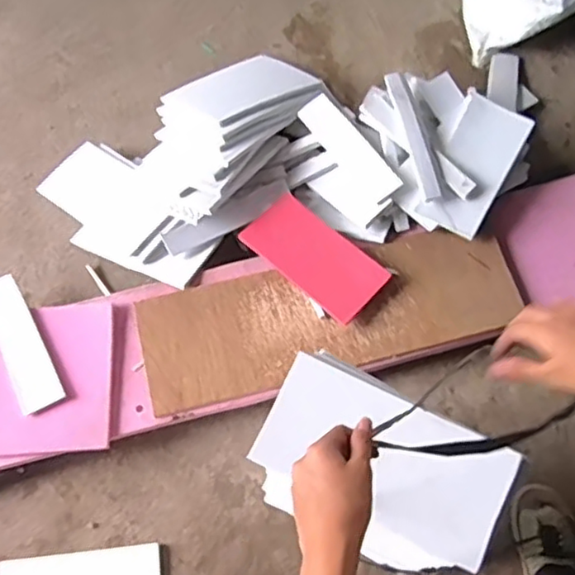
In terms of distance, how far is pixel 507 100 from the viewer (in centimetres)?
139.5

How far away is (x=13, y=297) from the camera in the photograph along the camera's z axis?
122.2cm

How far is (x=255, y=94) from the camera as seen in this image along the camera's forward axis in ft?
4.45

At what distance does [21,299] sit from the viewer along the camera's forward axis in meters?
1.22

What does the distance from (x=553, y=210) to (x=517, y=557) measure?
0.64m

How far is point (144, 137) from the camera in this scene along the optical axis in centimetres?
135.5

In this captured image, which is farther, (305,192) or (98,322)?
(305,192)

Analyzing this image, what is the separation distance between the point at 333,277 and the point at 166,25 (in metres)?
0.76

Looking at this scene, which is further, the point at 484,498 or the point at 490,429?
the point at 490,429

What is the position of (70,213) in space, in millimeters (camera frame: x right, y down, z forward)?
(-427, -144, 1329)

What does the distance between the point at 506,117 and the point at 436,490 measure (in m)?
0.81

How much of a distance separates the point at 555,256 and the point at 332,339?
45.5 cm

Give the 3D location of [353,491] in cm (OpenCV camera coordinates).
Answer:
(4.8, 14.7, 46.0)

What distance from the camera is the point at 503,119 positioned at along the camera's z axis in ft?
4.05

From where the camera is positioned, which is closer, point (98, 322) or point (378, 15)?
point (98, 322)

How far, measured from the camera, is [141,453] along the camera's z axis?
1.18 metres

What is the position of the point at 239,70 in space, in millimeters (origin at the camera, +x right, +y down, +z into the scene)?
(-98, -460, 1418)

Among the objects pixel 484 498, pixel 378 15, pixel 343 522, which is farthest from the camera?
pixel 378 15

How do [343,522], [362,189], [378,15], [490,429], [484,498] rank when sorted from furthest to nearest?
1. [378,15]
2. [362,189]
3. [490,429]
4. [484,498]
5. [343,522]

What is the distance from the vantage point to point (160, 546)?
3.669 ft

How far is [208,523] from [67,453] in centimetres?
27.3

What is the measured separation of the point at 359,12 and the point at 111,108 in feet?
2.03

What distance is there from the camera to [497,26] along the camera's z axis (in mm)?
1407
